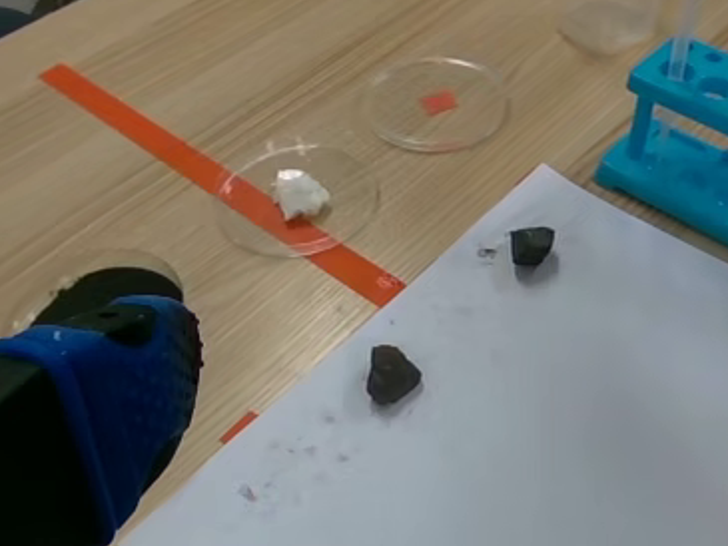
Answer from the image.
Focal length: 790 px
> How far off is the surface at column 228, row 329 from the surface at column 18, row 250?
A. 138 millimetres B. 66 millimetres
A. 138 millimetres
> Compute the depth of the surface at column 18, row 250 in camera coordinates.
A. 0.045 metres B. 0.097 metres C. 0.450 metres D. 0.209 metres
C. 0.450 metres
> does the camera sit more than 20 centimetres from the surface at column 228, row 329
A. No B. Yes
B. Yes
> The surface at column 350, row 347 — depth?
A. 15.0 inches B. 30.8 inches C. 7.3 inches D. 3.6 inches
A. 15.0 inches
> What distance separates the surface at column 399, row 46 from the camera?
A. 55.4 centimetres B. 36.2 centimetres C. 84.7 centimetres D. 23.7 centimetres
A. 55.4 centimetres
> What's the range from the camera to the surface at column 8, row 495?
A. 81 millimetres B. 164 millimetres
A. 81 millimetres
